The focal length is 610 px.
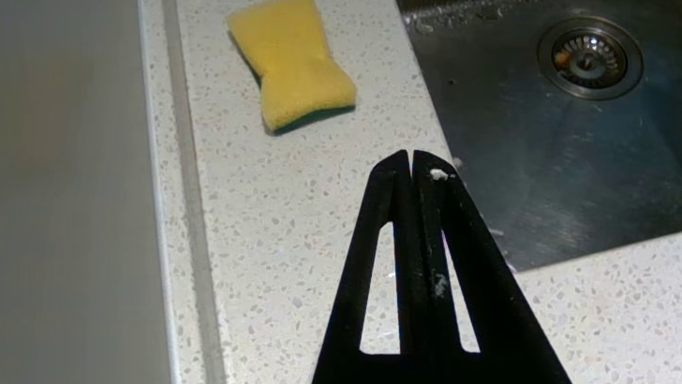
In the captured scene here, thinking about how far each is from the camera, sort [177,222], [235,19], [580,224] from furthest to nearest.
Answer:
[580,224] → [235,19] → [177,222]

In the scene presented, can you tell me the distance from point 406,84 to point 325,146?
0.066 metres

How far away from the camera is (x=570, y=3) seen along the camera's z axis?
0.722 m

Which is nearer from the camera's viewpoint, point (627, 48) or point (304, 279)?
point (304, 279)

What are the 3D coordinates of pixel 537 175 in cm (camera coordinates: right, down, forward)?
(20.7, -1.7, 63.1)

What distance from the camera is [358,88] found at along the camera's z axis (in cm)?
38.8

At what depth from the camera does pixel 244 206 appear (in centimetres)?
36.3

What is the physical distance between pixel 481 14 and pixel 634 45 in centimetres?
18.0

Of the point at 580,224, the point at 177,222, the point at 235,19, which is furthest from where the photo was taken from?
the point at 580,224

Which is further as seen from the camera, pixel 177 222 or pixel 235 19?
pixel 235 19

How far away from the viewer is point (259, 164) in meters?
0.372

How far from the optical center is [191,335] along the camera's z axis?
0.969ft

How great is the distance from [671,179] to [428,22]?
324mm

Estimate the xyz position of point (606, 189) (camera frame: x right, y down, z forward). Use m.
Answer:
(0.274, -0.003, 0.614)

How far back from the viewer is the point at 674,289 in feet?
1.103

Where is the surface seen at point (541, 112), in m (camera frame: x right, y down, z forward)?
(0.223, -0.088, 0.664)

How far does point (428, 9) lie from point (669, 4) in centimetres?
28.9

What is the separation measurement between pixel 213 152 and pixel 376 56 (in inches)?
4.79

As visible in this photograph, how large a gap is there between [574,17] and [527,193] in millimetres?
243

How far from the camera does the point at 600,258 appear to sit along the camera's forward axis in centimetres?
34.7

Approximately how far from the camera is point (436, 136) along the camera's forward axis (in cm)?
36.7

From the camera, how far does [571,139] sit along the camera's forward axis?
64.5 centimetres

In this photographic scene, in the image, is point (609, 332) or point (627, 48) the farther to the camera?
point (627, 48)
